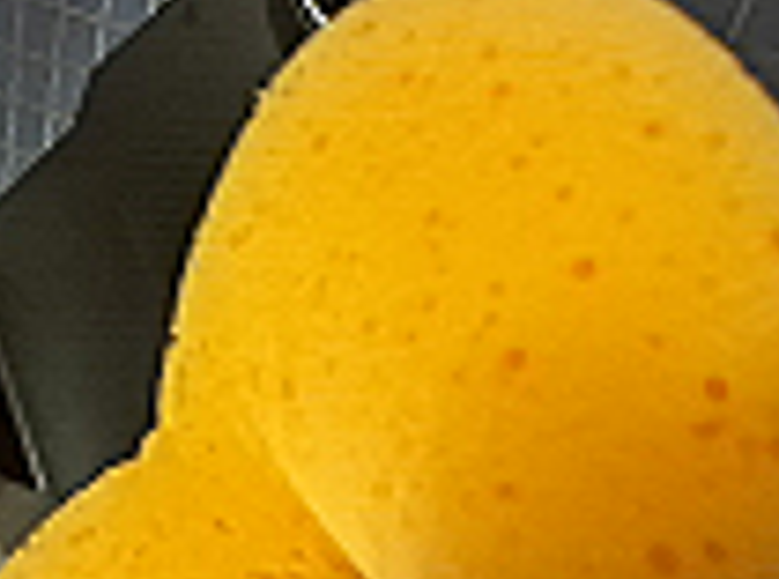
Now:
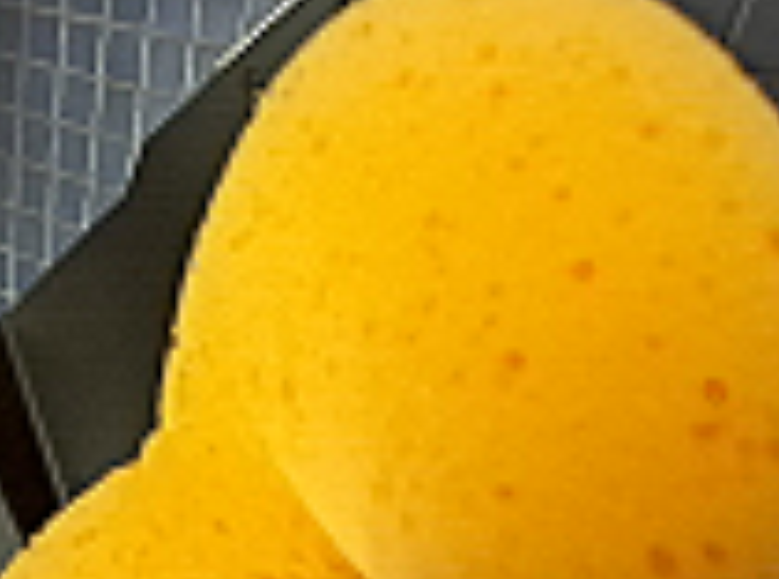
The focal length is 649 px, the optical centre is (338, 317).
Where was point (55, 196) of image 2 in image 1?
[15, 125]
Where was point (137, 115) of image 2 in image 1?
[97, 47]
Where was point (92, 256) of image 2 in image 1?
[46, 180]
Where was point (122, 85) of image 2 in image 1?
[83, 16]
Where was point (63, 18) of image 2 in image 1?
out of view
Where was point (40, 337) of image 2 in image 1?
out of view
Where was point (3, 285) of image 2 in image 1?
out of view
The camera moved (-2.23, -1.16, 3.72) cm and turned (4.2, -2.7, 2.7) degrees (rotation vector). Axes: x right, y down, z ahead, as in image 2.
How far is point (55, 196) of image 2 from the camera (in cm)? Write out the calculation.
Same point in image 1: (15, 125)
Lens distortion: small
Corrected for the turn = (15, 125) rotated by (-4.2, 2.7, -2.7) degrees = (50, 193)
Disparity in x = 50 - 55 = -5 px, too small to triangulate
Depth by eye ~ 69.1 cm
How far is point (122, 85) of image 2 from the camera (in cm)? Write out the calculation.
Same point in image 1: (83, 16)
Lens distortion: small
Corrected for the turn = (83, 16) rotated by (-4.2, 2.7, -2.7) degrees = (113, 87)
Disparity in x = 113 - 122 = -9 px, too small to triangulate
Depth by eye ~ 62.1 cm
